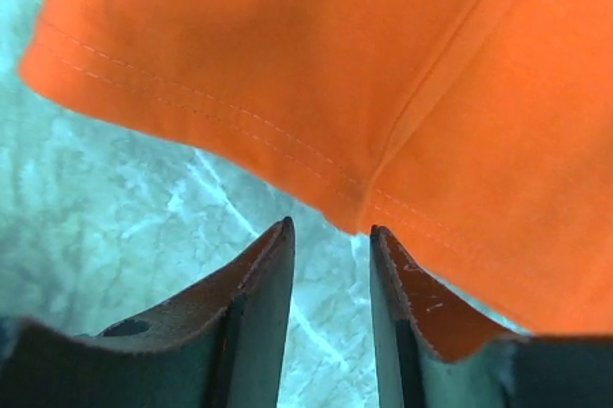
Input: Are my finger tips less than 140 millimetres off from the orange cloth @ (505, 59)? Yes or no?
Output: yes
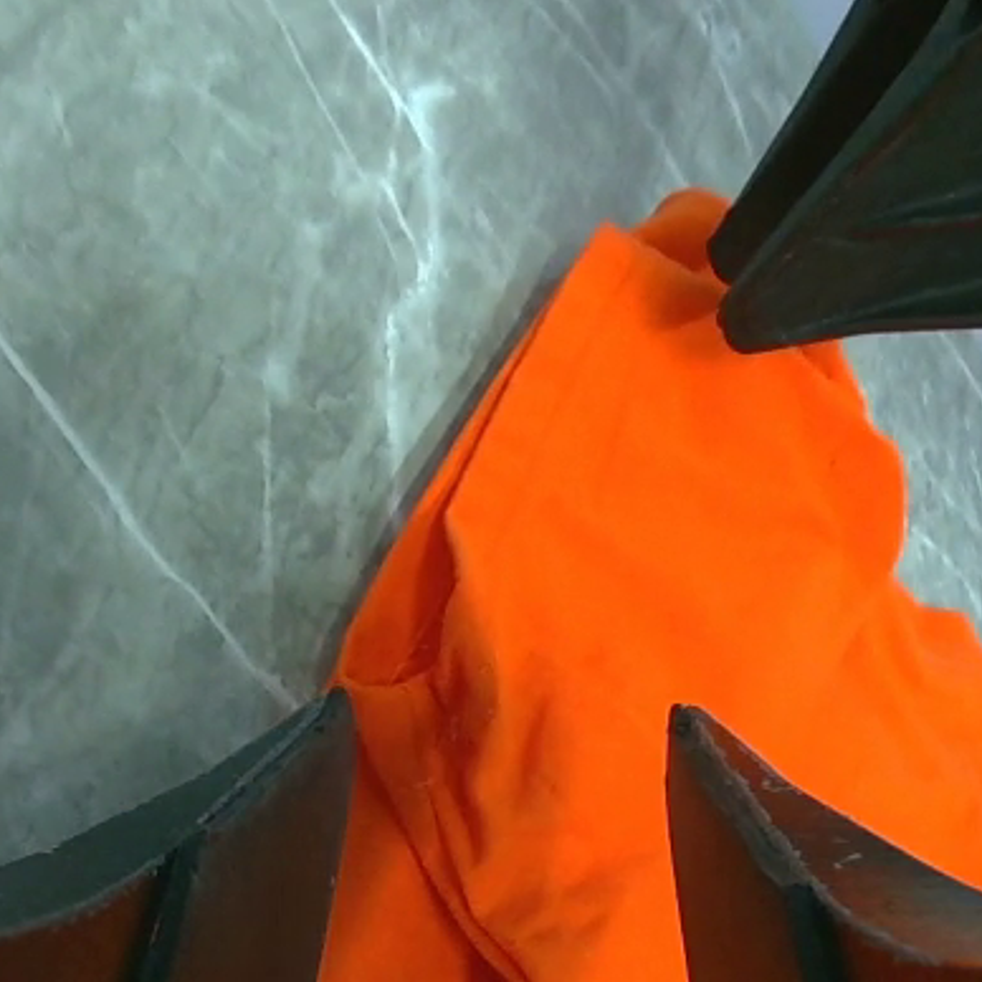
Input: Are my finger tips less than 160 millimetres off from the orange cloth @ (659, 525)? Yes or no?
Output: yes
